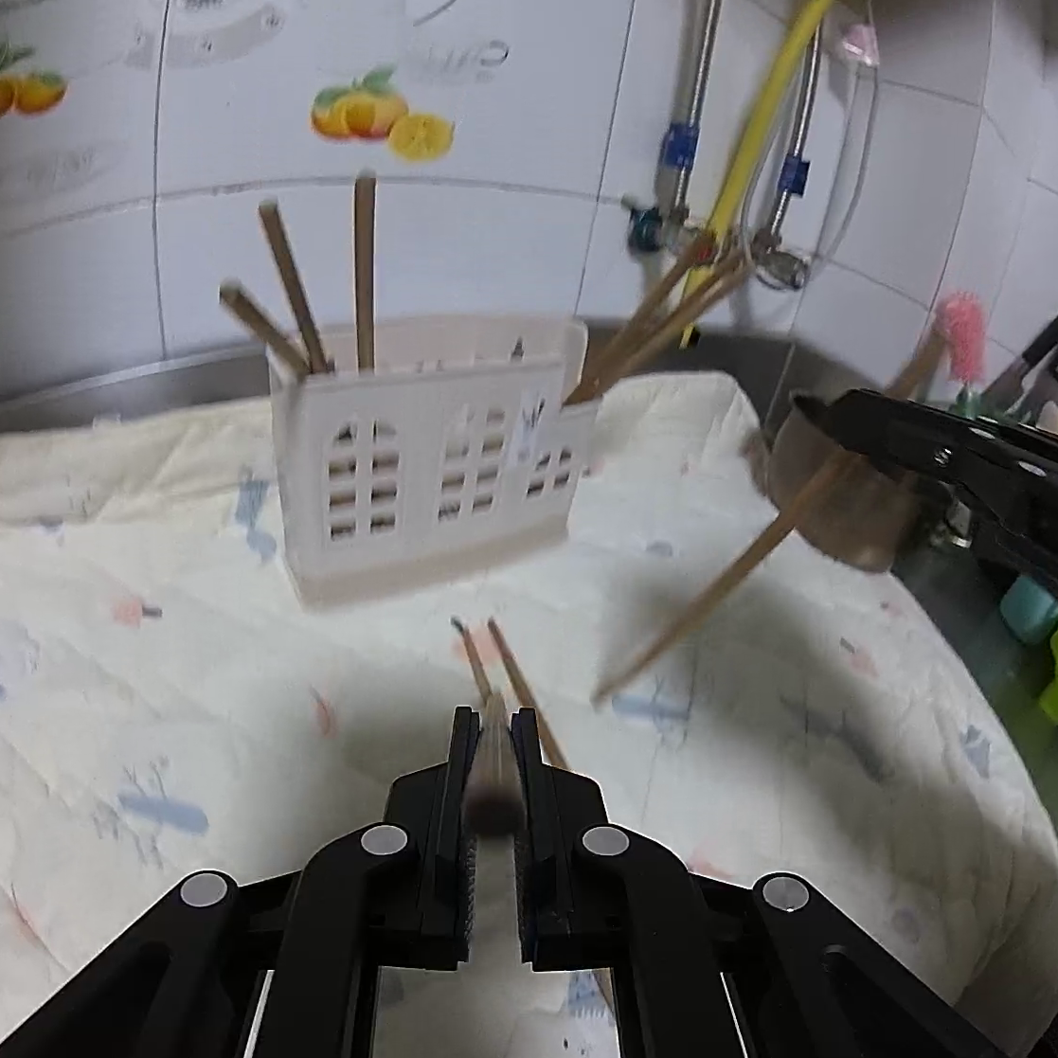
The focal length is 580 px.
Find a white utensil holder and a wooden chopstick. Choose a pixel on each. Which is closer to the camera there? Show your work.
White utensil holder: pixel (440, 463), depth: about 30.4 cm
Wooden chopstick: pixel (272, 224), depth: about 16.4 cm
Depths: 16.4 < 30.4
Answer: wooden chopstick
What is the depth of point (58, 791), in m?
0.210
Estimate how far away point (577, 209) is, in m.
0.397
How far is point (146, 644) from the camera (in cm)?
28.6
